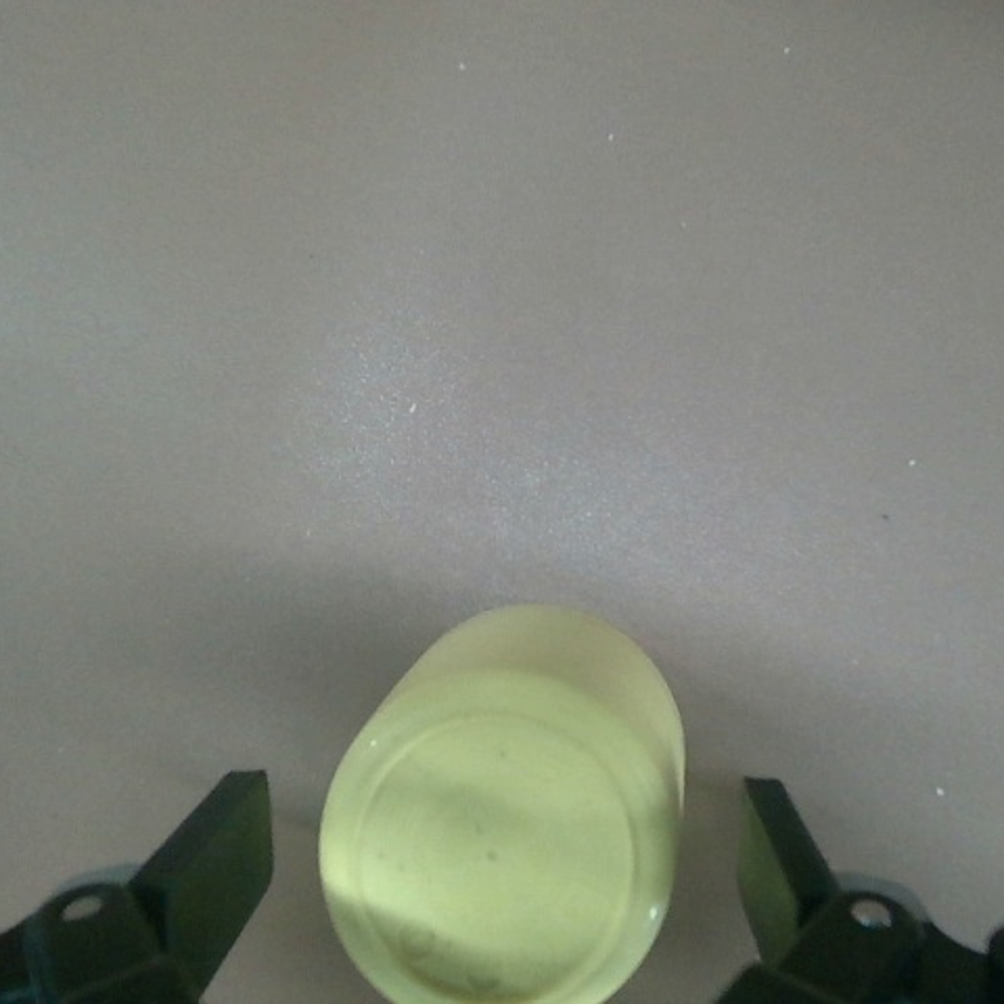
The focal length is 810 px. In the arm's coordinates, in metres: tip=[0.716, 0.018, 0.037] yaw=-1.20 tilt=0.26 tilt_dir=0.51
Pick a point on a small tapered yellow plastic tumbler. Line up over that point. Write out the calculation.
Small tapered yellow plastic tumbler: pixel (503, 806)
Going straight down, the gripper lands at: (512, 799)
Error right in the image ≈ 0.003 m
Error up in the image ≈ 0.008 m
Image right, in the arm's axes = (cos(yaw), sin(yaw)) = (cos(-1.20), sin(-1.20)) = (0.362, -0.932)
Image up, in the arm's axes = (-sin(yaw), cos(yaw)) = (0.932, 0.362)
Move = error right × image right + error up × image up = 0.003 × (0.362, -0.932) + 0.008 × (0.932, 0.362) = (0.009, 0.000) m
Goal = tip + move = (0.716, 0.018) + (0.009, 0.000) = (0.725, 0.018) m
Length of the move = √(0.009² + 0.000²) = 0.009 m
Lined up already (within 0.02 m)? 0.009 < 0.02, so yes
